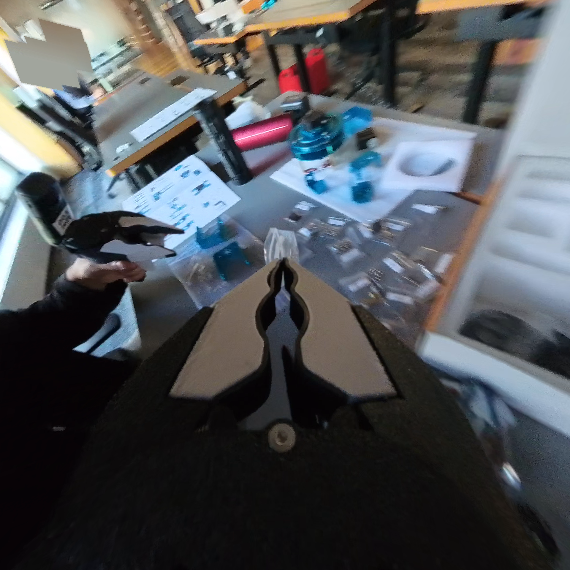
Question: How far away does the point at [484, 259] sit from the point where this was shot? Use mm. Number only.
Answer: 253

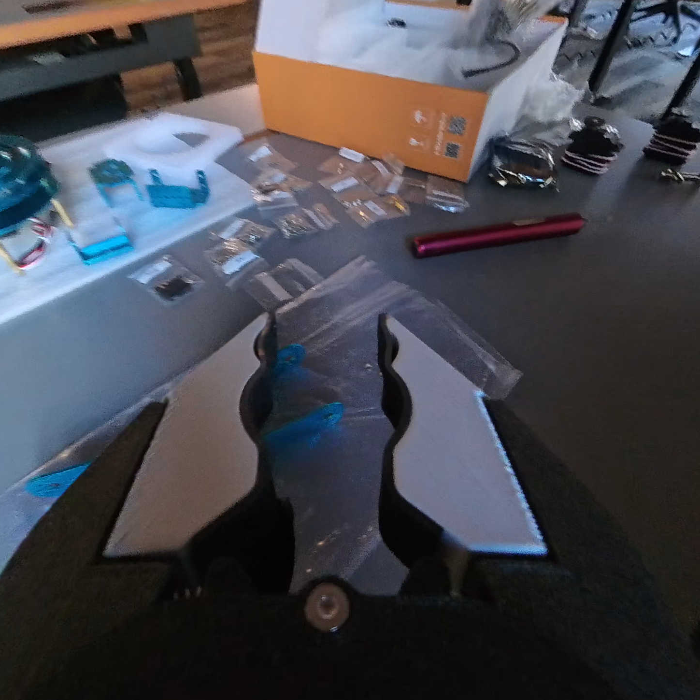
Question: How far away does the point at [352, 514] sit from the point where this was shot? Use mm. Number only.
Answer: 218

